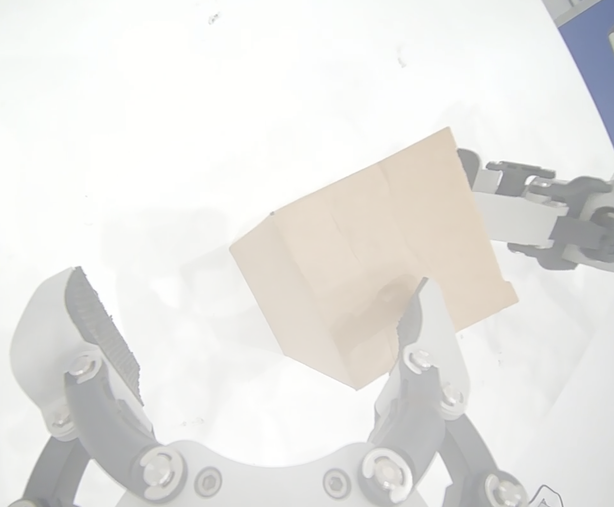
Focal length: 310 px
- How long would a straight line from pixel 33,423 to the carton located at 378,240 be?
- about 19.1 cm
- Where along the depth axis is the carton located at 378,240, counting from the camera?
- about 12.2 cm
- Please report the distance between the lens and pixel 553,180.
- about 19.5 cm
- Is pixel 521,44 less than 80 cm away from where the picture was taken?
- yes
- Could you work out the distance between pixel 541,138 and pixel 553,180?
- about 21.2 cm
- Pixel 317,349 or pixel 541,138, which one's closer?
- pixel 317,349
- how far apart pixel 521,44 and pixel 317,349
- about 43.4 cm
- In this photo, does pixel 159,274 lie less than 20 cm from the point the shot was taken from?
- yes
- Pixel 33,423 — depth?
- about 13.0 cm
